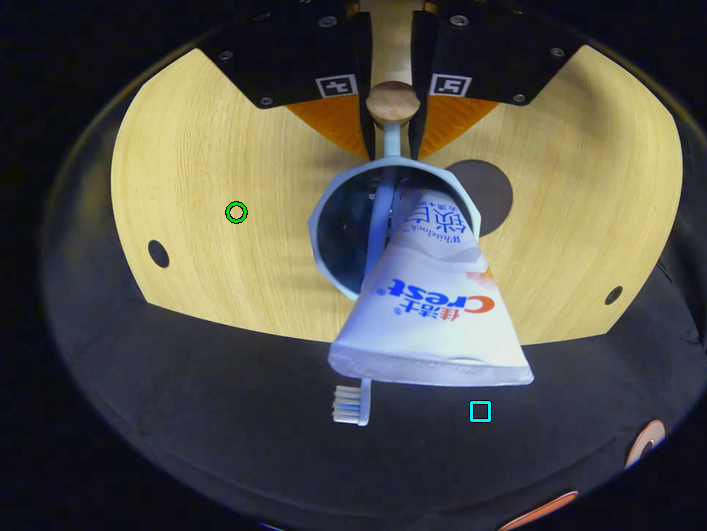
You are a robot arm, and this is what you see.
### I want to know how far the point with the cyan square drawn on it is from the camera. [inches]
9.0 in.

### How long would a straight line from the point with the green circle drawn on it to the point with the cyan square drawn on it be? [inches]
16.7 in.

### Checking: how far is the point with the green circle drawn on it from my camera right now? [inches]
9.8 in.

